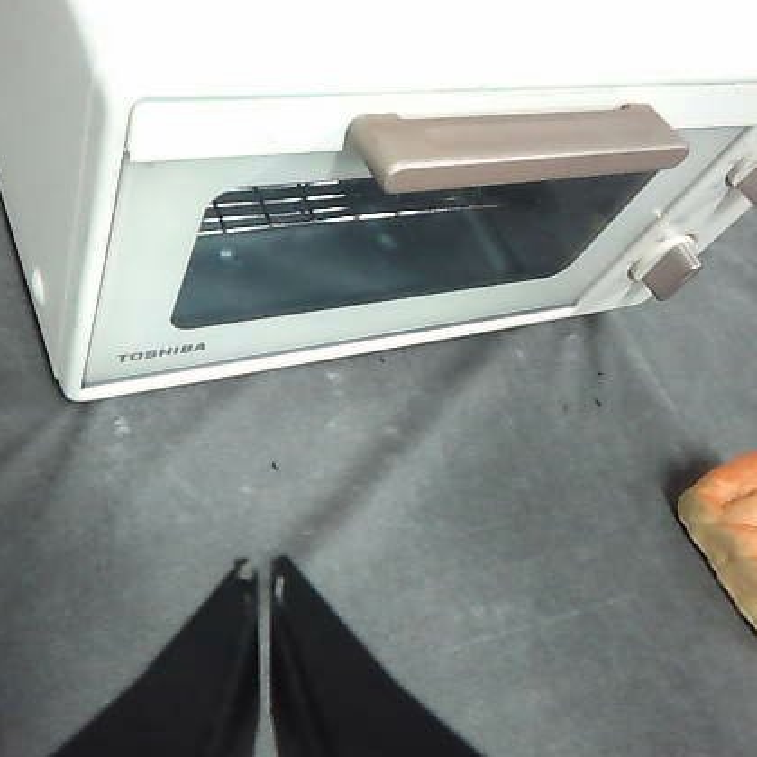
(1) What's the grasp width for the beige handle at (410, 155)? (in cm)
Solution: 2.4 cm
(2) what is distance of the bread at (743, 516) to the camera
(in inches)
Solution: 16.8 in
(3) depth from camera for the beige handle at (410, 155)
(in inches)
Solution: 10.2 in
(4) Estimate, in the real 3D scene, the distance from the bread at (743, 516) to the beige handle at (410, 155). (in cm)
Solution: 29.8 cm
